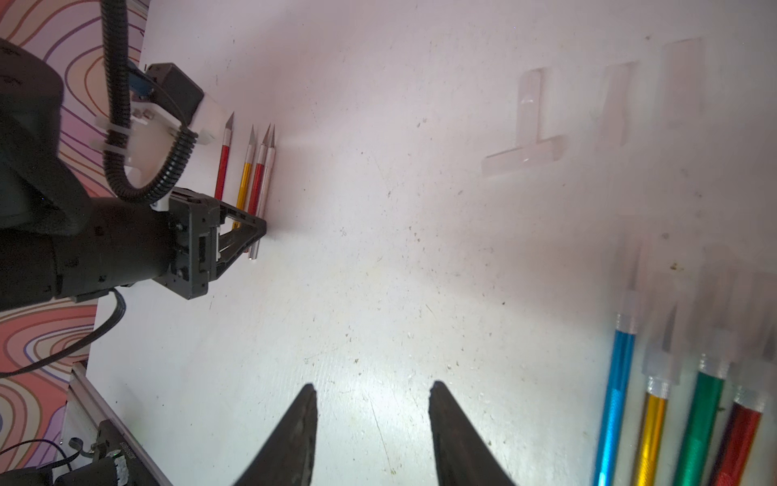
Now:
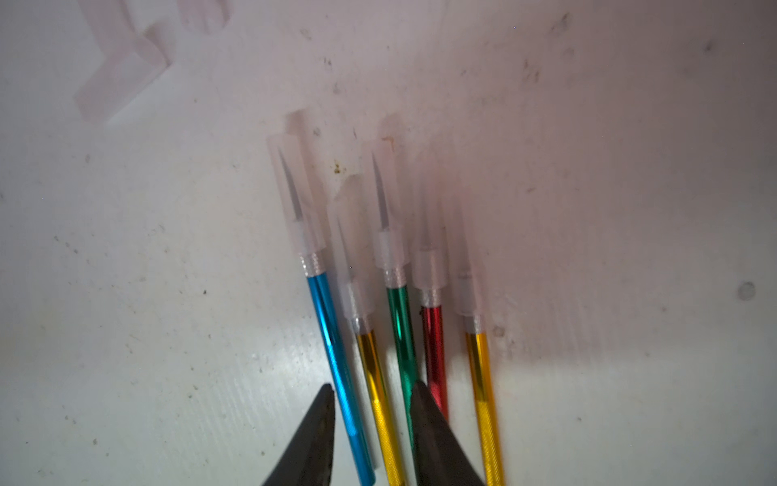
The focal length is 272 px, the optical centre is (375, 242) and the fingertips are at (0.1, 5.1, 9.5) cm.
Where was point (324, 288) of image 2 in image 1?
[629, 344]
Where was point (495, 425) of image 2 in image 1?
out of view
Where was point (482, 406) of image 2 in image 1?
out of view
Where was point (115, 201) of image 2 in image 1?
[467, 222]
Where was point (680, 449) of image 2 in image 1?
out of view
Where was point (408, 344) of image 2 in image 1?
[706, 428]
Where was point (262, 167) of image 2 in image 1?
[604, 243]
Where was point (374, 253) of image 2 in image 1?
[697, 340]
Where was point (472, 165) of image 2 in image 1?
out of view
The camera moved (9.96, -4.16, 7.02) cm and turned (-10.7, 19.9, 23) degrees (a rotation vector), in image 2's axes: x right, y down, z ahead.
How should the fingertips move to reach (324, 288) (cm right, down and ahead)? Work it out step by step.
Match in image 1: (629, 344)
Lens distortion: small
With the camera's turn undone = (629, 344) rotated by (10.7, -19.9, -23) degrees = (495, 209)
Shift in x = 495 − 324 = 171 px
Pixels from centre = 495 − 375 = 120 px
Depth = (focal length × move right − pixels from centre × move ahead) ÷ shift = (272 × 9.96 − 120 × 7.02) ÷ 171 = (2709.12 − 842.4) ÷ 171 = 1866.72 ÷ 171 = 10.9 cm
Right of the camera ≈ -2.1 cm
Down from the camera ≈ 1.7 cm
Offset = (right, down, depth) − fingertips = (-2.1, 1.7, 10.9) − (0.1, 5.1, 9.5) = (-2.2, -3.4, 1.4) cm
Would closing now pinch that exact spot? no
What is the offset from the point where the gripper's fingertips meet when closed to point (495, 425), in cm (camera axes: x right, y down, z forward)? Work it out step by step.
Match in image 1: out of view, so can't triangulate
Depth ≈ 10.8 cm
Right of the camera ≈ 4.8 cm
Down from the camera ≈ 6.8 cm
Offset = (right, down, depth) − fingertips = (4.8, 6.8, 10.8) − (0.1, 5.1, 9.5) = (4.7, 1.7, 1.3) cm
Would closing now pinch that exact spot? no
